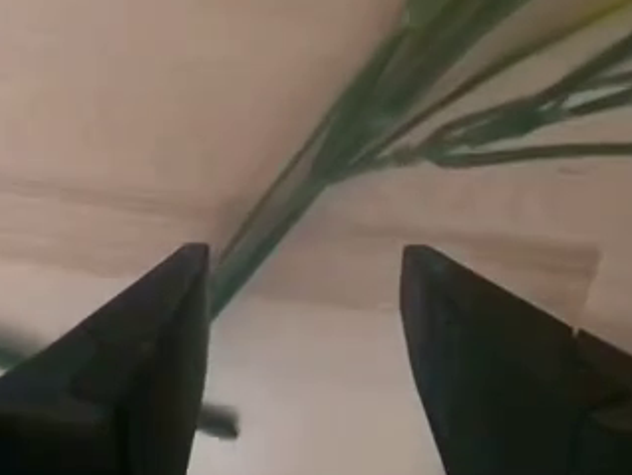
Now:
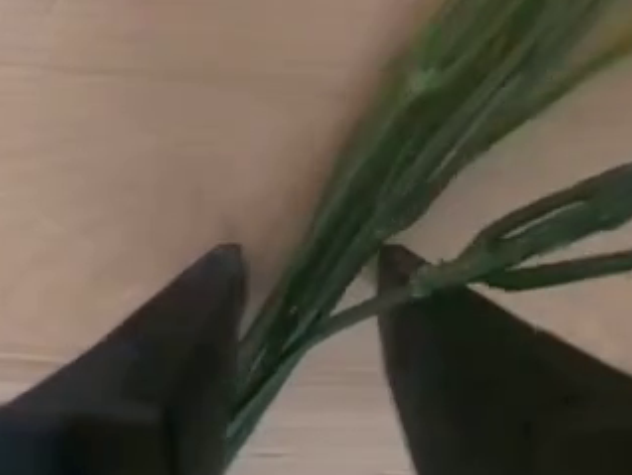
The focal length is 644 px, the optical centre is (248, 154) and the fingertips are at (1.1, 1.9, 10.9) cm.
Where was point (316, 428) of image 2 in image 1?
[322, 262]
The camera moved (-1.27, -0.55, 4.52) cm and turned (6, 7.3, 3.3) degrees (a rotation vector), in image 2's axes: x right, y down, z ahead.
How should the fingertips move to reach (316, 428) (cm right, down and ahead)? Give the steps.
Match in image 1: (322, 262)
Lens distortion: small
Without the rotation = (322, 262) rotated by (-6, -7.3, -3.3) degrees = (248, 330)
Disparity in y = 330 - 428 = -98 px
Pixels from centre = 330 - 154 = 176 px
Depth = (focal length × move down - pixels from centre × move ahead) / disparity = (644 × (-0.55) - 176 × 4.52) / (-98) = (-354.2 - 795.52) / (-98) = -1149.72 / (-98) = 11.7 cm
Right of the camera = (x - centre x) × depth / focal length = (316 - 248) × 11.7 / 644 = 1.2 cm
Down from the camera = (y - centre y) × depth / focal length = (428 - 154) × 11.7 / 644 = 5.0 cm
From the fingertips = (right, down, depth) - fingertips = (1.2, 5.0, 11.7) - (1.1, 1.9, 10.9) = (0.1, 3.1, 0.8) cm
Between the fingers? no
